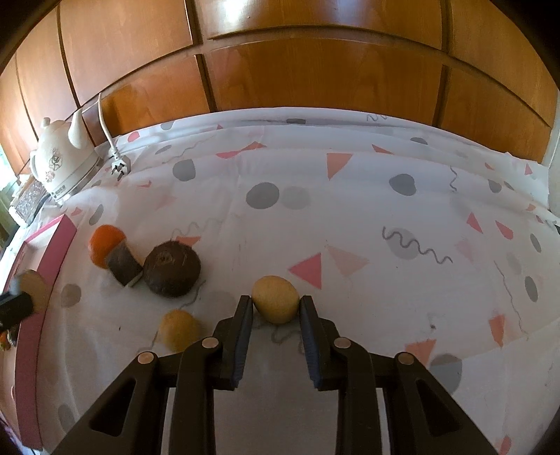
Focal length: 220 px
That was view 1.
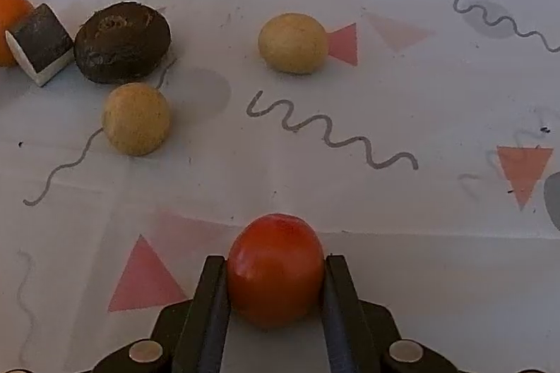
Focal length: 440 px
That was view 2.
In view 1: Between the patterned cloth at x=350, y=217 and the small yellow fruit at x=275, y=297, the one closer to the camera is the small yellow fruit.
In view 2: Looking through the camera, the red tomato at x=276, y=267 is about 11 centimeters away.
